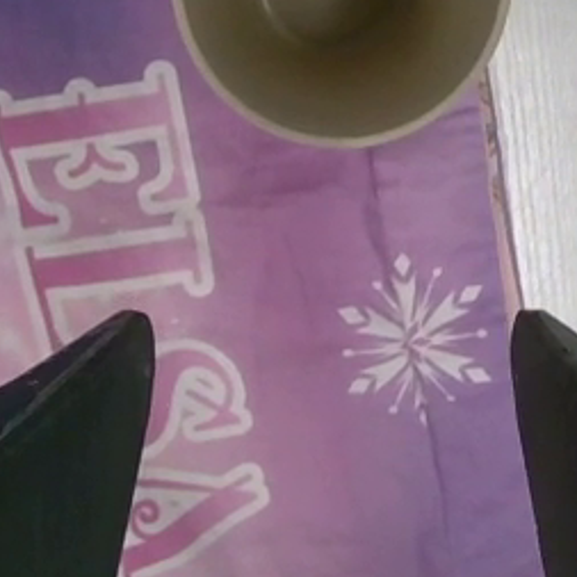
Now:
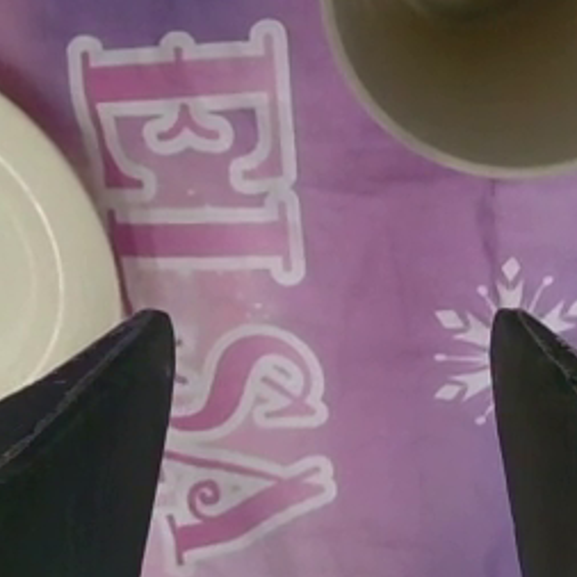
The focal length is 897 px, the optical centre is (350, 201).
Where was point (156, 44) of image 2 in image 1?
[60, 91]
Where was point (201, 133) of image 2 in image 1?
[109, 166]
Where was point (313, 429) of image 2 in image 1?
[240, 437]
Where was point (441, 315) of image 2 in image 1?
[343, 313]
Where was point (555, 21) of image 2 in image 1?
[402, 33]
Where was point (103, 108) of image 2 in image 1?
[16, 153]
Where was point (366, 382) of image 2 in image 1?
[283, 384]
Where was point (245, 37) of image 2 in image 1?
[140, 78]
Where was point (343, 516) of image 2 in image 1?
[278, 519]
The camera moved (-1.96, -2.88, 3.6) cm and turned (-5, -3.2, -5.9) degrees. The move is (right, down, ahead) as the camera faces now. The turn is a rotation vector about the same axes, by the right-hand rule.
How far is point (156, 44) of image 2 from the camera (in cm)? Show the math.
Match in image 1: (60, 91)
Lens distortion: small
With the camera's turn undone = (60, 91) rotated by (5, 3.2, 5.9) degrees = (127, -14)
Disparity in y = -14 - 44 = -58 px
Pixels from centre = -14 - 201 = -215 px
Depth = (focal length * move down - pixels from centre * move ahead) / disparity = (897 * (-2.88) - (-215) * 3.6) / (-58) = (-2583.36 - (-774)) / (-58) = -1809.36 / (-58) = 31.2 cm
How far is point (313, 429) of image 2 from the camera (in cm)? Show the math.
Match in image 1: (240, 437)
Lens distortion: small
With the camera's turn undone = (240, 437) rotated by (5, 3.2, 5.9) degrees = (273, 344)
Disparity in y = 344 - 429 = -85 px
Pixels from centre = 344 - 201 = 143 px
Depth = (focal length * move down - pixels from centre * move ahead) / disparity = (897 * (-2.88) - 143 * 3.6) / (-85) = (-2583.36 - 514.8) / (-85) = -3098.16 / (-85) = 36.4 cm
